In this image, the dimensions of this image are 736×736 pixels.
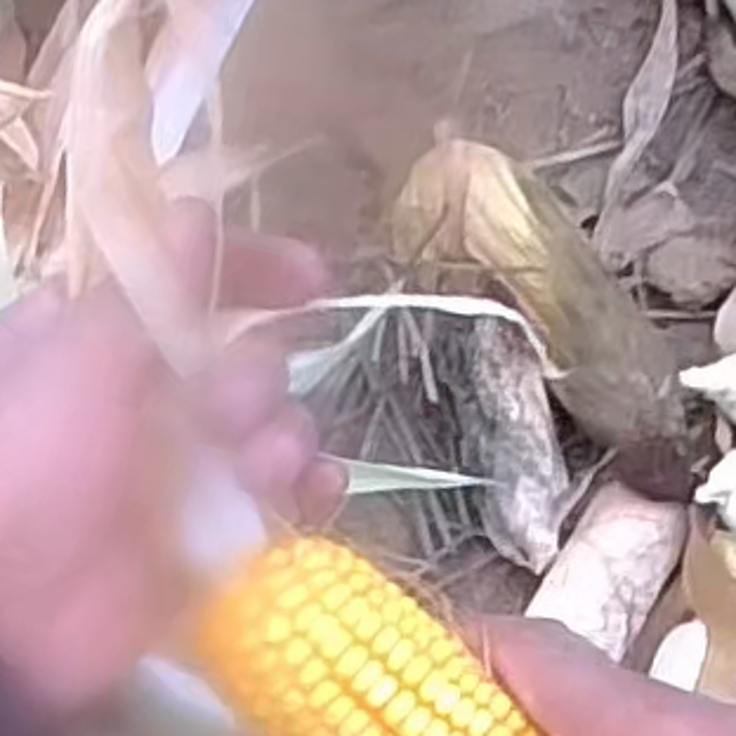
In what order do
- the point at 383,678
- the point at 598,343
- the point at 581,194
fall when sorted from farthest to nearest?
the point at 581,194
the point at 598,343
the point at 383,678

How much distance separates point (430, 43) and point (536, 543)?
31.7 cm

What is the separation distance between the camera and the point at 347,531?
791 millimetres

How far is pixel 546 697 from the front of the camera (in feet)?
1.019

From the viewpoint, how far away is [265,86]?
840 mm

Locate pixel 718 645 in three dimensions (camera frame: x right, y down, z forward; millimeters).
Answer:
(157, 126, 627)

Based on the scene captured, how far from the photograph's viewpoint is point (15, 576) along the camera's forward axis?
0.275 meters

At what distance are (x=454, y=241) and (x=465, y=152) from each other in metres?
0.059

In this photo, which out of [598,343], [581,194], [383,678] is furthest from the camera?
[581,194]

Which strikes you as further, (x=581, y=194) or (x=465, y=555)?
(x=581, y=194)

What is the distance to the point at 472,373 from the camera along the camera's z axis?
0.769 metres

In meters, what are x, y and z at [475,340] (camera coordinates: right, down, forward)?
(0.058, -0.014, 0.769)

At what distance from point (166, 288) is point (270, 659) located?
8.8cm

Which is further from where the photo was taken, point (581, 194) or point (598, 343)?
point (581, 194)

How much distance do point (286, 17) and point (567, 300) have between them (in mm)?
252

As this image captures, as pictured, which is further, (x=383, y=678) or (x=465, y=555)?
(x=465, y=555)

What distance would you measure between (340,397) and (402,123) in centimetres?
17.6

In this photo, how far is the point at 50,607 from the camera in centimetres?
28.2

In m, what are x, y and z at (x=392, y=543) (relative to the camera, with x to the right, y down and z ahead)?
(0.014, 0.103, 0.793)

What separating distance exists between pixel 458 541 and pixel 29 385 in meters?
0.536

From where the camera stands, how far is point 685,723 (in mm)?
294

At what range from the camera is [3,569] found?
274 millimetres

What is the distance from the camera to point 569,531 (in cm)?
76.0
